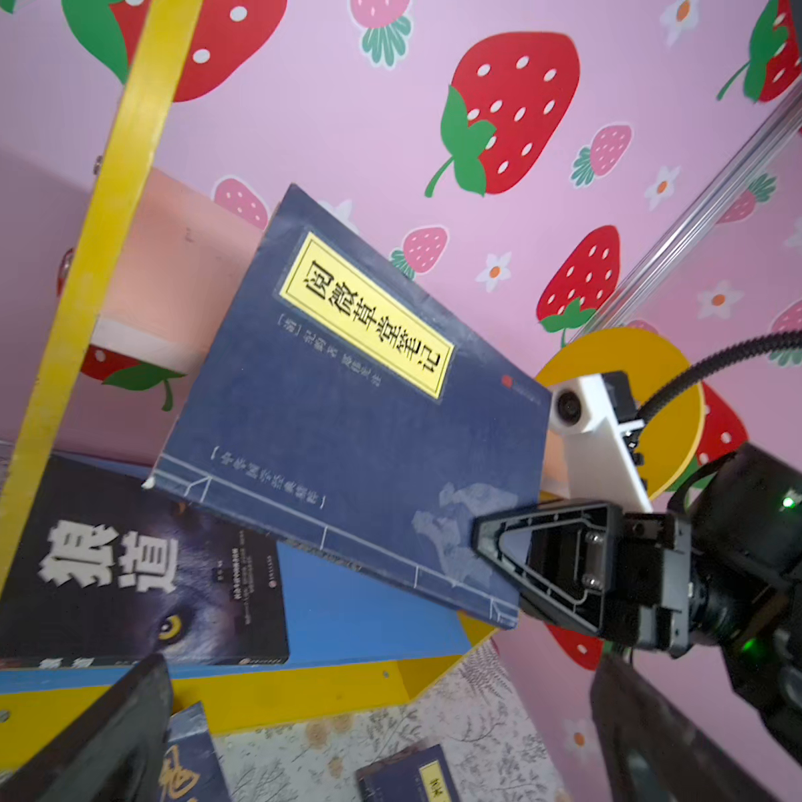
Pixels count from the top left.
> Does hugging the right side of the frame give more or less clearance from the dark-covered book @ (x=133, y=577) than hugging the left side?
more
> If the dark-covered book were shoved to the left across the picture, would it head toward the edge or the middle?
the edge
